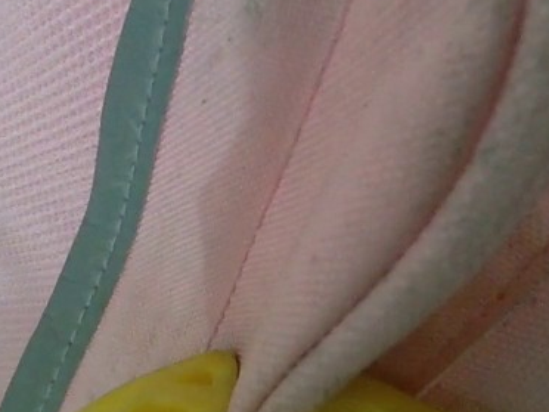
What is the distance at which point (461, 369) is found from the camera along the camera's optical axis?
0.07 meters

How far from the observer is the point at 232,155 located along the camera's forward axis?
0.08 metres

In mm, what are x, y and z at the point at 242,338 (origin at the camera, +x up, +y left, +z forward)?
(-19, 5, 84)

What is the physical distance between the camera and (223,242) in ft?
0.28

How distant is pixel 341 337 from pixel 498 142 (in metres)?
0.03

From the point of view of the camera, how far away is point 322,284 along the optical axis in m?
0.06

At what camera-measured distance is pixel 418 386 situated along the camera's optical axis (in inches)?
2.98

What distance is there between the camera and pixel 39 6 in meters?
0.10

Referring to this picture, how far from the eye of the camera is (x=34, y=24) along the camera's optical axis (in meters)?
0.10

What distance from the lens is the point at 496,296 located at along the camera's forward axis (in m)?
0.07

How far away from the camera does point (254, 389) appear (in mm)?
67

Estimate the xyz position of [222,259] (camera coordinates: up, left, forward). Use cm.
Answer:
(-0.8, 0.8, 8.7)

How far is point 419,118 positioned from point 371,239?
0.042ft

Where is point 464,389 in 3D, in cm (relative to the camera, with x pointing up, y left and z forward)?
(-2.3, -2.4, 7.4)
